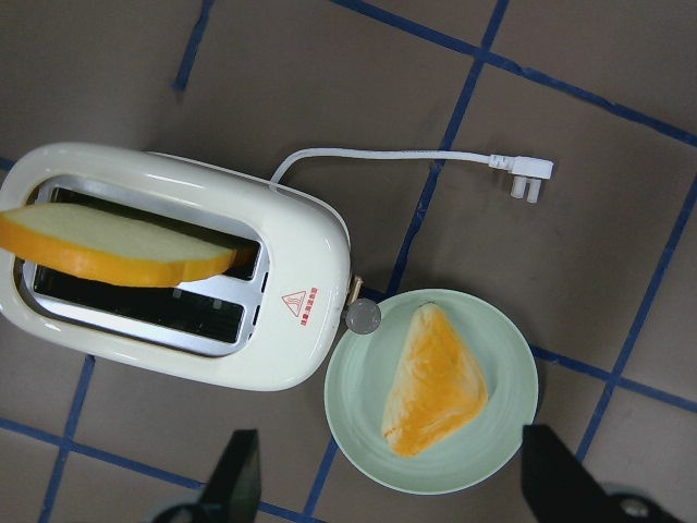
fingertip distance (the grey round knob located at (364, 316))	7 in
